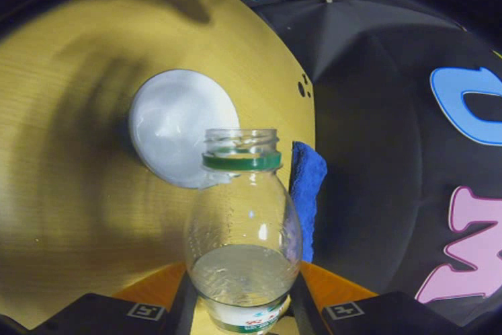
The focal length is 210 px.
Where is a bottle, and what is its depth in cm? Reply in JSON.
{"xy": [242, 228], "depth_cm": 9.0}
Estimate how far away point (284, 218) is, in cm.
9.7
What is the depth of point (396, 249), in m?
0.334
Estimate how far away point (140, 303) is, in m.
0.075
